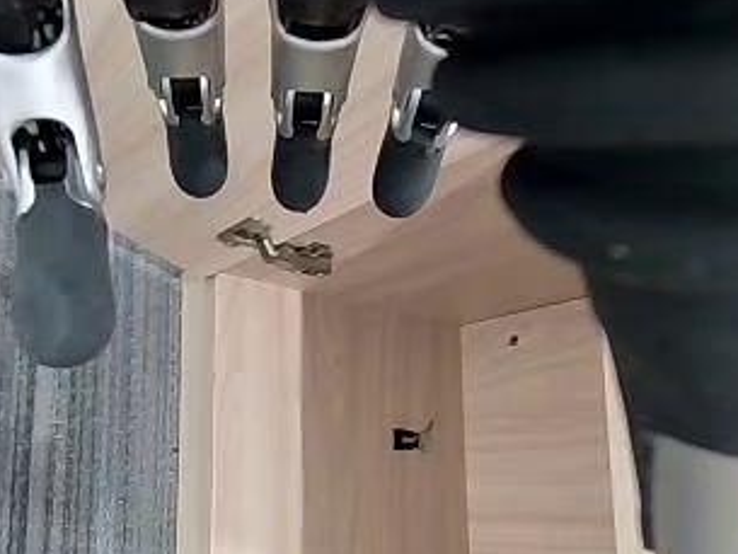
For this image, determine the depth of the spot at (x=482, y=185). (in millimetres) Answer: 501
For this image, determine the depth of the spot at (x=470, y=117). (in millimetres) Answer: 69
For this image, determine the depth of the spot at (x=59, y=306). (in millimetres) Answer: 109
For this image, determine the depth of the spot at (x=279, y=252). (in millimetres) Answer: 616
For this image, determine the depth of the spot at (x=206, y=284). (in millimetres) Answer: 680
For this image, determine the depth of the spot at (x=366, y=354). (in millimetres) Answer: 763
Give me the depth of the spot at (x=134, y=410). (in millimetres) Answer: 651
